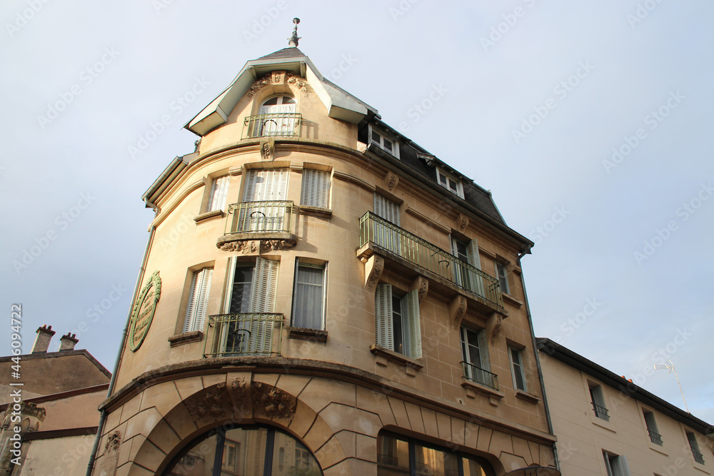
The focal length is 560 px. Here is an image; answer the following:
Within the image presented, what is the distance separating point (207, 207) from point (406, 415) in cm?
732

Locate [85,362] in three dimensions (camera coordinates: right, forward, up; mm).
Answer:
(-13015, 26625, -5951)

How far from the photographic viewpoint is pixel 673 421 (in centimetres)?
2259

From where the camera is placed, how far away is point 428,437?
40.5 feet

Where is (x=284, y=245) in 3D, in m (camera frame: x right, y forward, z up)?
(-1.70, 13.02, -0.17)

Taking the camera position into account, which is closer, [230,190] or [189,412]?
[189,412]

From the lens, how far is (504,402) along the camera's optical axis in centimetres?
1468

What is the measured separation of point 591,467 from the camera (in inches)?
649

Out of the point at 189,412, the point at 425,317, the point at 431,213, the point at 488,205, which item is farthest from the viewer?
the point at 488,205

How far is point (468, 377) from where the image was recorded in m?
14.2

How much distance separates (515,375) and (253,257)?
857cm

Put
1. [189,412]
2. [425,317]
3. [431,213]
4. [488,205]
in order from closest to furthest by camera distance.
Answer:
[189,412]
[425,317]
[431,213]
[488,205]

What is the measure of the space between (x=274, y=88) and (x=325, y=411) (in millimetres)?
9982

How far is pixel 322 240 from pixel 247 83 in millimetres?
6390

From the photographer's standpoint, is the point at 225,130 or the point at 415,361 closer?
the point at 415,361

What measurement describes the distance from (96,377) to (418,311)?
19730 mm

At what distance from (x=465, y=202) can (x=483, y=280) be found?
2.63m

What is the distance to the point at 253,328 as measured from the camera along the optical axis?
11.8m

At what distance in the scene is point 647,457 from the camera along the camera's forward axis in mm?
19375

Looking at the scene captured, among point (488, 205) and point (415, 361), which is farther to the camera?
point (488, 205)

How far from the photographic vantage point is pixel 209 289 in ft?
42.3

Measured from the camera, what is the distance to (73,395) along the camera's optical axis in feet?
65.0

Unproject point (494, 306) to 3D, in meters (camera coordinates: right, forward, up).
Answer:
(3.89, 15.75, -1.94)
